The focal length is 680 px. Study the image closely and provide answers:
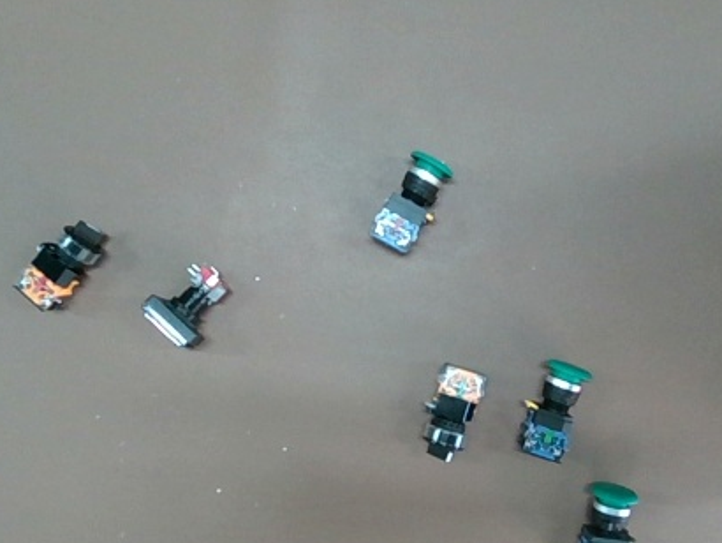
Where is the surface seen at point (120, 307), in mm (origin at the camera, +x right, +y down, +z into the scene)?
(-202, 31, 576)

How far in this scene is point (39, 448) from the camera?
1.889ft

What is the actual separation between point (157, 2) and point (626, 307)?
461 millimetres

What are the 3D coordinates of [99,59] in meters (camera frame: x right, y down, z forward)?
(-0.217, -0.175, 0.584)

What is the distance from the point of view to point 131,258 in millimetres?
577

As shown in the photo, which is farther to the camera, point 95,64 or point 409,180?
point 95,64

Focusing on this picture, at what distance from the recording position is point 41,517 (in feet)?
1.883

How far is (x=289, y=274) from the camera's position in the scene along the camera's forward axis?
57.0cm

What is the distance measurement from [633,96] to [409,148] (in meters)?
0.186

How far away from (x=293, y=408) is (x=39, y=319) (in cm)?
22.8

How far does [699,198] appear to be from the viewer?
55.6cm

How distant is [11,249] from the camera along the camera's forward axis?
58.3cm

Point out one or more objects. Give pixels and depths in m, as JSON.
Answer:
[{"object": "green-capped buttons", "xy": [566, 404], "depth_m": 0.537}]

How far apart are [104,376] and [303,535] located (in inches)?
8.49

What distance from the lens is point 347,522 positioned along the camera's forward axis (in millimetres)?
561

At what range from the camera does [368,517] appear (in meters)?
0.560
